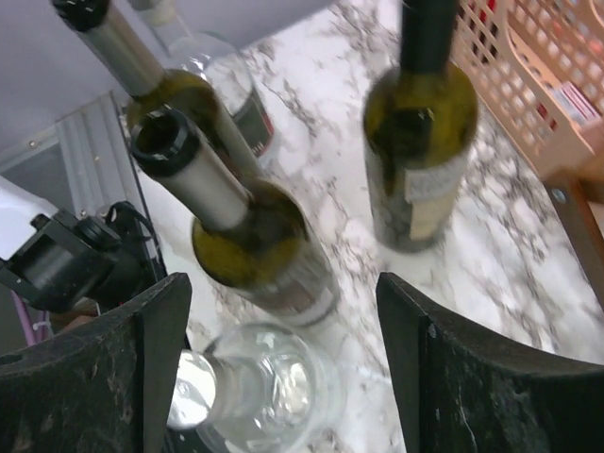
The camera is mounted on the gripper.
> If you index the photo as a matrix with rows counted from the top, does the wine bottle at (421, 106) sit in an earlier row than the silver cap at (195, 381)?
Yes.
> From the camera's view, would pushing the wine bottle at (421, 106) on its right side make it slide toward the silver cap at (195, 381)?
Yes.
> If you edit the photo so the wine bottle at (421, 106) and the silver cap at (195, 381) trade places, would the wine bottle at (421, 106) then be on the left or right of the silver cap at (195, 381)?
Left.
